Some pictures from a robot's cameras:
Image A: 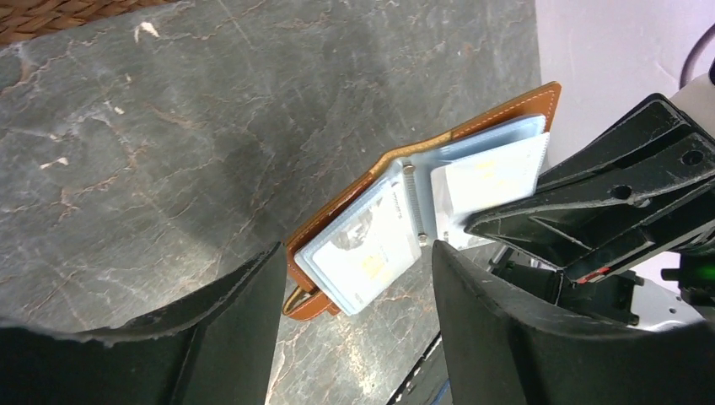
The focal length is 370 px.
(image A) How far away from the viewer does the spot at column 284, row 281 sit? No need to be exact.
The camera is 14 cm from the spot at column 284, row 281.
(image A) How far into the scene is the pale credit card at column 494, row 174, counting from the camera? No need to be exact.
18 cm, roughly.
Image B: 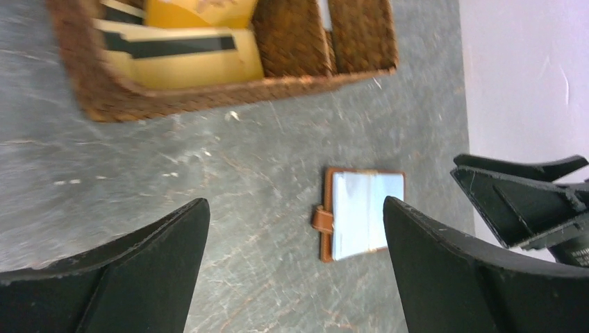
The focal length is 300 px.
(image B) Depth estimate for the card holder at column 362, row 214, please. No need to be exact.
36 cm, roughly.
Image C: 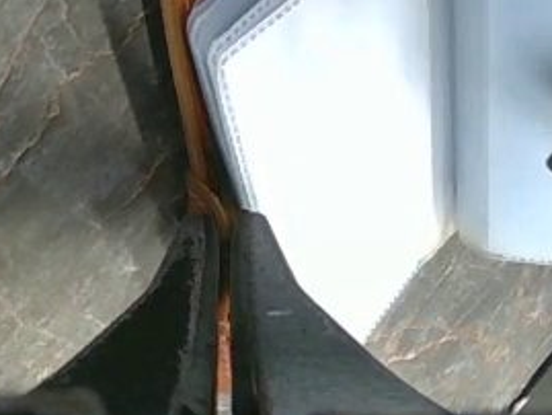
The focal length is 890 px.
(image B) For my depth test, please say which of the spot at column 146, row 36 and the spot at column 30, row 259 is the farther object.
Farther: the spot at column 146, row 36
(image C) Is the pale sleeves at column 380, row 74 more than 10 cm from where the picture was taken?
Yes.
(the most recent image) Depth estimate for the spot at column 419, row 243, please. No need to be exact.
Somewhere near 18 cm.
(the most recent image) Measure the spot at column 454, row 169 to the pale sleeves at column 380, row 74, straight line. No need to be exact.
~4 cm
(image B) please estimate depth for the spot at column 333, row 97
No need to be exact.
It's 35 cm away.
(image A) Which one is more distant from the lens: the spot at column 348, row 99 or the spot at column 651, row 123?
The spot at column 348, row 99 is farther.
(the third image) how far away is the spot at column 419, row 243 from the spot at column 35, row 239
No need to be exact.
~8 cm
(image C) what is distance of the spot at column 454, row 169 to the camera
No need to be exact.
Roughly 18 cm.
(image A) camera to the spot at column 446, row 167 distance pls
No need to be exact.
The spot at column 446, row 167 sits about 17 cm away.
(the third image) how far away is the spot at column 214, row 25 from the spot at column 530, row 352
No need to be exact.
Close to 25 cm.
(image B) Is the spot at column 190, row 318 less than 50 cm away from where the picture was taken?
Yes.
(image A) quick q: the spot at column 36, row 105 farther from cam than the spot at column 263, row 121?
No.
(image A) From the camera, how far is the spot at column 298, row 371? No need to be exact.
Its depth is about 25 cm.
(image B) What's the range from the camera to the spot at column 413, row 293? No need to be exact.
Roughly 11 cm.
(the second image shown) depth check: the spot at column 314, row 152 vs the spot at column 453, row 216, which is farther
The spot at column 453, row 216, it's more distant.
